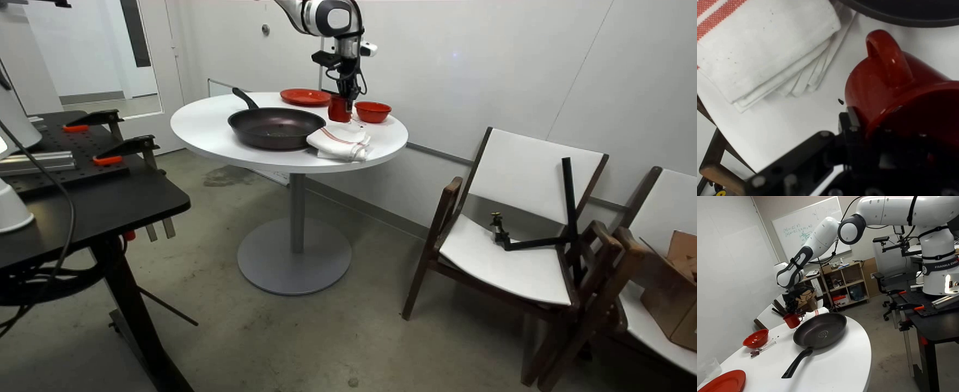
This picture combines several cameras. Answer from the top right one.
<question>Give me the depth of pixel (710, 92). (Unit: centimeters) Answer in a sentence.</question>
<answer>Relative to the camera, pixel (710, 92) sits at a depth of 25.6 centimeters.</answer>
<question>In this picture, how far from the camera is the white cloth at (768, 54) (centimeters)? Answer in a sentence.</question>
<answer>The white cloth at (768, 54) sits 19.3 centimeters from the camera.</answer>
<question>How far is it from the white cloth at (768, 54) over to pixel (760, 103) (centimeters)? Answer in a sentence.</question>
<answer>The 3D distance between the white cloth at (768, 54) and pixel (760, 103) comes to 9.7 centimeters.</answer>
<question>Compute the depth of pixel (702, 15) in camera coordinates. (Unit: centimeters) Answer in a sentence.</question>
<answer>Pixel (702, 15) has a depth from the camera of 17.8 centimeters.</answer>
<question>Pixel (840, 78) — depth (centimeters)? Answer in a sentence.</question>
<answer>The camera's distance to pixel (840, 78) comes out to 25.8 centimeters.</answer>
